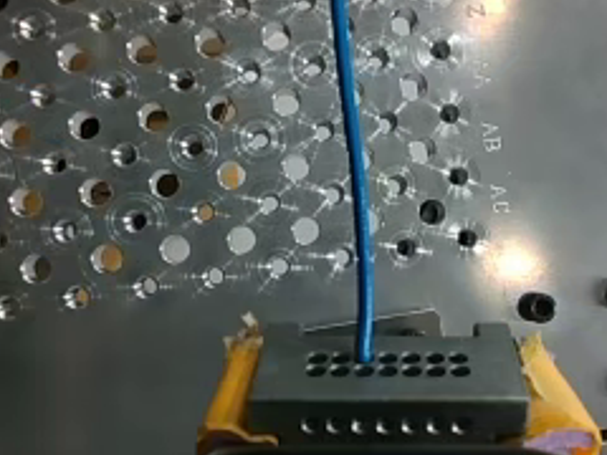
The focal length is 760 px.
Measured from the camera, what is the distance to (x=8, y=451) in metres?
0.232

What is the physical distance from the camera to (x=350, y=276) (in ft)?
0.776

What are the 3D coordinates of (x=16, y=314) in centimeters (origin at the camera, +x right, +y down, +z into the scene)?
(-8.4, 2.6, 23.3)

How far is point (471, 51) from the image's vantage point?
0.240 meters

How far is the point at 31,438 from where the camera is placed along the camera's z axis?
23.2cm

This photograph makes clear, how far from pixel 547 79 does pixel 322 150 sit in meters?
0.076

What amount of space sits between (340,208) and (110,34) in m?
0.086

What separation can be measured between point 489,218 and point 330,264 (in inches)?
2.08

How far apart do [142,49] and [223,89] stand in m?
0.027

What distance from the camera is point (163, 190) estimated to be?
239 millimetres

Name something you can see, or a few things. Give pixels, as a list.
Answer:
- black connector [390, 380]

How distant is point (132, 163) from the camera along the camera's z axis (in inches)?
9.26

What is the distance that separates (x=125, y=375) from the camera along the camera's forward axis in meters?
0.234

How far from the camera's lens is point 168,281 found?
235mm

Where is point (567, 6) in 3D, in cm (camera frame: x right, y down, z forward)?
(8.5, -7.1, 24.2)
